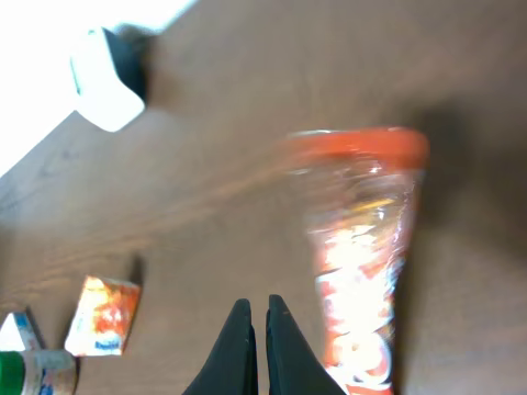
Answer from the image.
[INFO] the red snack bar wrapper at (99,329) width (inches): 2
